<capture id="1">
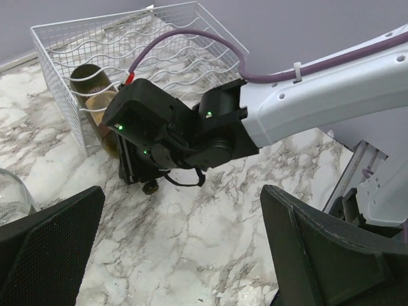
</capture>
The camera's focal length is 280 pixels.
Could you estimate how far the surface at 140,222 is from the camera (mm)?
477 mm
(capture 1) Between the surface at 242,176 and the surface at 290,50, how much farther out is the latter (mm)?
118 mm
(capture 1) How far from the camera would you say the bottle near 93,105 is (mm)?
487 mm
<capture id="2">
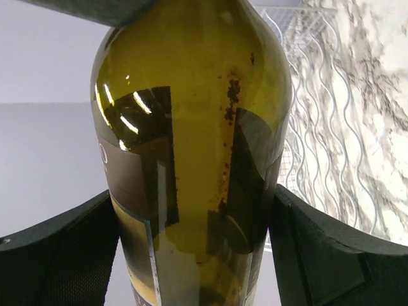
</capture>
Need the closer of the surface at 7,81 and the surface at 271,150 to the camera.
the surface at 271,150
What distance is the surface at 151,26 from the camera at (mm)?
74 mm
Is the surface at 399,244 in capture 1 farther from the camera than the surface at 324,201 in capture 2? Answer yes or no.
no
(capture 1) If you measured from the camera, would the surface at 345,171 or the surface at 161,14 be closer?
the surface at 345,171
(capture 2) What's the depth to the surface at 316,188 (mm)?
535 mm
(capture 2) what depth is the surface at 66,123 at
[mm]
748 mm
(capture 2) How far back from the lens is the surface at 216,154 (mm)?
84 mm
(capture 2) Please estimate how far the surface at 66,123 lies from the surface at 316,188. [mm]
646 mm
